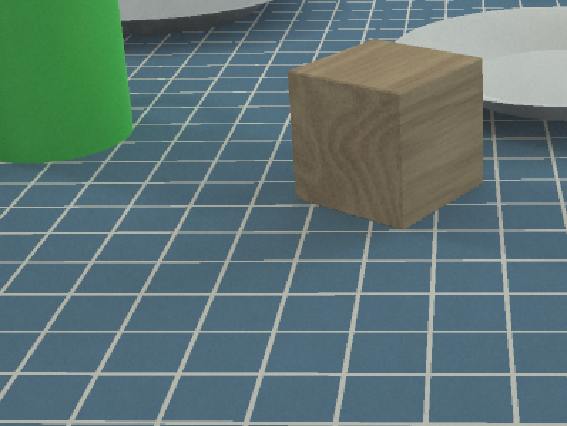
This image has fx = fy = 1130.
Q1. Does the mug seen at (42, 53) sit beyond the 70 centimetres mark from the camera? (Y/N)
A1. N

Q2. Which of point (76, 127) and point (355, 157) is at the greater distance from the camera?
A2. Between point (76, 127) and point (355, 157), the object deeper in the scene is point (76, 127).

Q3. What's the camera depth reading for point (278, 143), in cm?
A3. From the viewpoint of this photo, point (278, 143) is 47.3 centimetres away.

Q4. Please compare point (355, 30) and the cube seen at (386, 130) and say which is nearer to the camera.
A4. Between point (355, 30) and the cube seen at (386, 130), the one more in the foreground is the cube seen at (386, 130).

